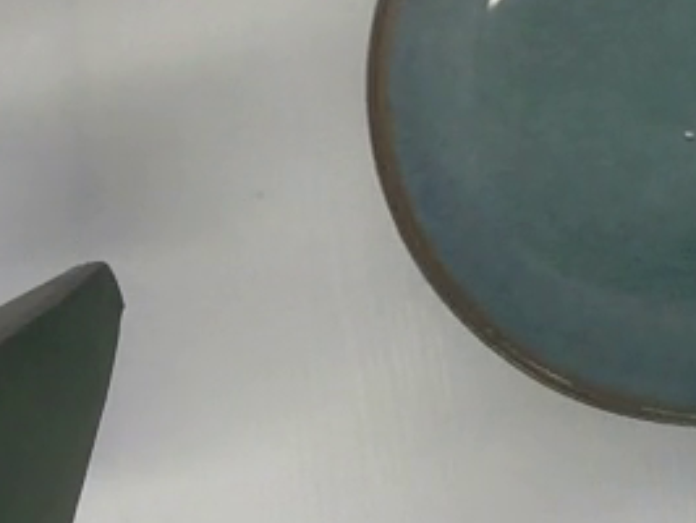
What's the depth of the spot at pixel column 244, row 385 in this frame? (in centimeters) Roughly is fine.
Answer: Maybe 42 cm.
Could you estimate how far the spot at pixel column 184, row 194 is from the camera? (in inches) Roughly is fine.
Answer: Maybe 17 in.
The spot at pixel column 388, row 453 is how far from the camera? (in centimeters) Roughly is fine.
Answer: 39 cm, roughly.
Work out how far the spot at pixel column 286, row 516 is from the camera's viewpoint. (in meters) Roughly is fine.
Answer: Around 0.41 m.
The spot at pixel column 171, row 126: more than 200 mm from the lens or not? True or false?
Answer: True
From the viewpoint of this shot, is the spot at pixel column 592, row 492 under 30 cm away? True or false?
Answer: False
